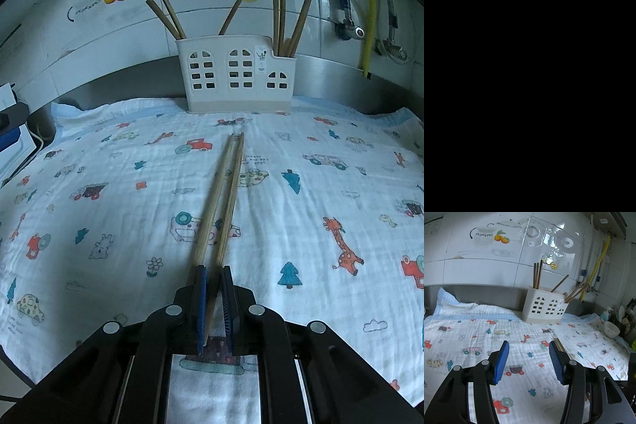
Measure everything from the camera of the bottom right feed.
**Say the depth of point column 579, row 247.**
around 418 mm

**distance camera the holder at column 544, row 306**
around 387 mm

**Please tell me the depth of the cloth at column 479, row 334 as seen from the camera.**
around 275 mm

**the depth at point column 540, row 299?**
around 363 mm

